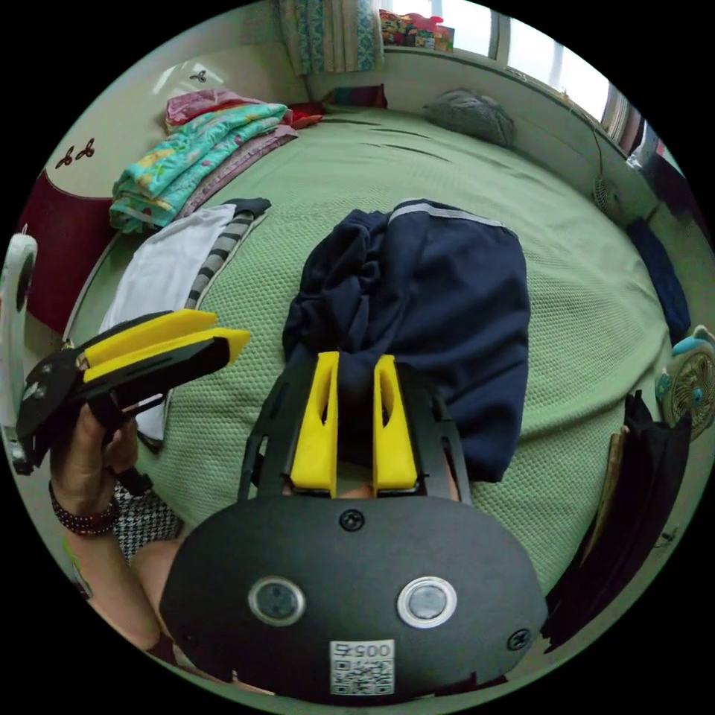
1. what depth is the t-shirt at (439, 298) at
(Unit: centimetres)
18.9 centimetres
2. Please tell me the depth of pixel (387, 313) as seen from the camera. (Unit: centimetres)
16.7 centimetres
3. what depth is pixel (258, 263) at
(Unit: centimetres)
23.8 centimetres
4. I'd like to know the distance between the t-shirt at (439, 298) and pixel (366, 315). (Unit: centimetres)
8.1 centimetres
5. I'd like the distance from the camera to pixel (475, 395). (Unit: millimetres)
166 millimetres
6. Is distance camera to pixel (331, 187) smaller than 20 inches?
yes
